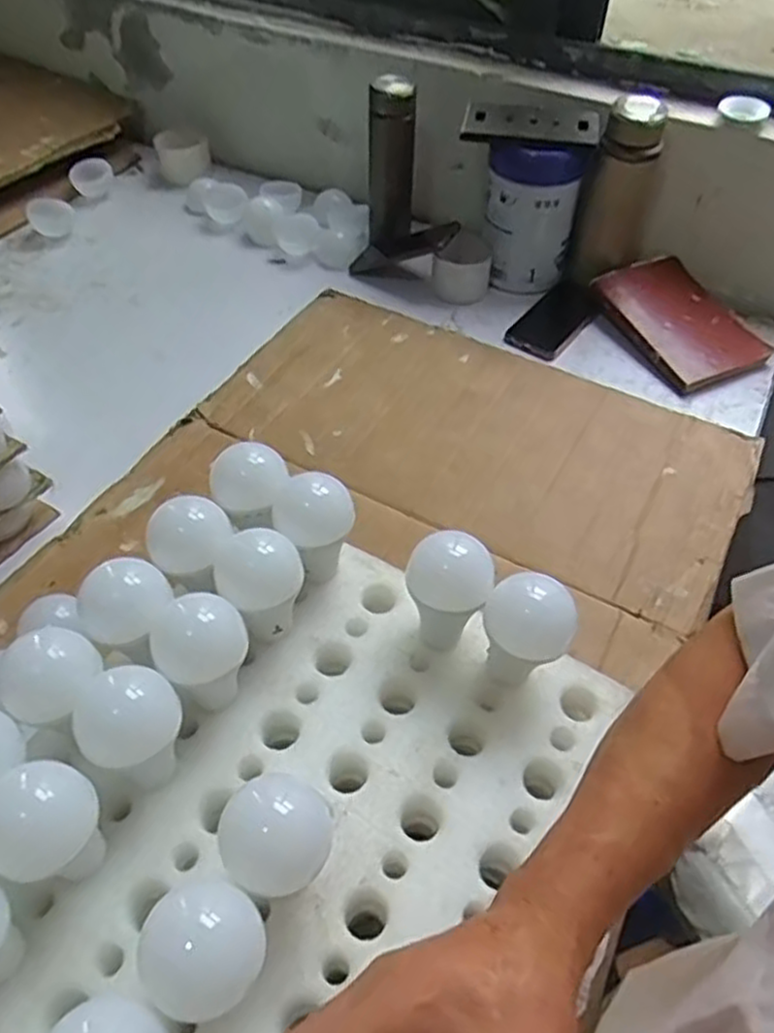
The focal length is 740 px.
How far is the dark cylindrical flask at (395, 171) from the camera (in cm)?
106.0
